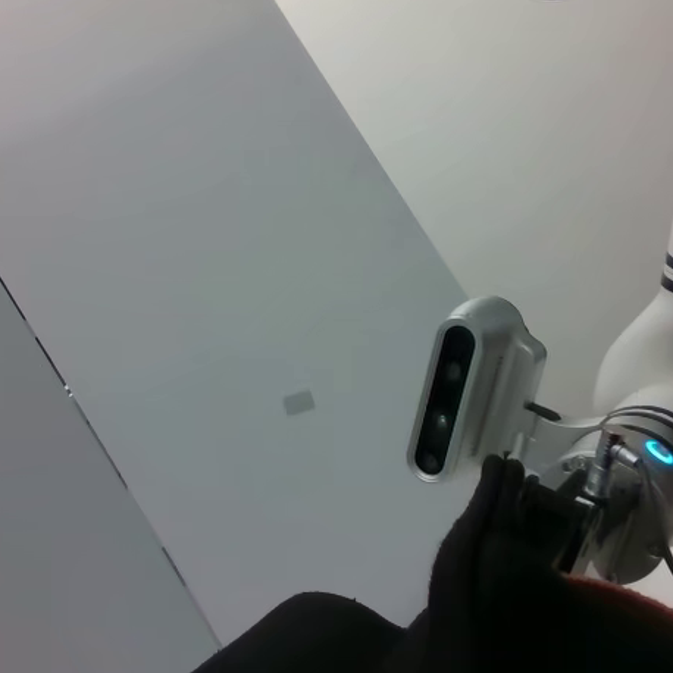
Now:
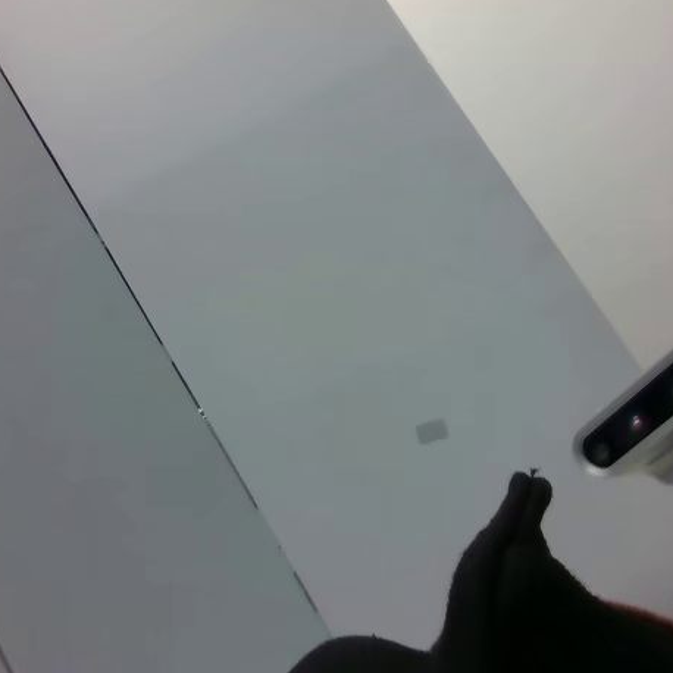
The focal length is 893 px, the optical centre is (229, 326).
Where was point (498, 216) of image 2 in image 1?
[363, 191]
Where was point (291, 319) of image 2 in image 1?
[159, 292]
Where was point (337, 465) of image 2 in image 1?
[206, 439]
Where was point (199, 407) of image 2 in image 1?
[64, 384]
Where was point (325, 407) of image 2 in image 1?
[194, 381]
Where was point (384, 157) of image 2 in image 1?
[252, 129]
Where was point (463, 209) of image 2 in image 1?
[329, 183]
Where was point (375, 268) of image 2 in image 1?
[243, 241]
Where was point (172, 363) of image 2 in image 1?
[36, 338]
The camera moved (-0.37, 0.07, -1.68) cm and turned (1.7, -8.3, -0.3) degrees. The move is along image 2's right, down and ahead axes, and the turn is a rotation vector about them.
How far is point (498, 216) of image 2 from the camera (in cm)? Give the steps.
Match in image 1: (363, 191)
Lens distortion: small
Without the rotation = (363, 191) rotated by (-1.7, 8.3, 0.3) degrees = (499, 215)
Disparity in x = 499 - 498 = 1 px, too small to triangulate
Depth by eye ≈ 91.3 cm
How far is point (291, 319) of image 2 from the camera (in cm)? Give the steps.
Match in image 1: (159, 292)
Lens distortion: small
Without the rotation = (159, 292) rotated by (-1.7, 8.3, 0.3) degrees = (289, 319)
Disparity in x = 289 - 291 = -2 px, too small to triangulate
Depth by eye ≈ 95.8 cm
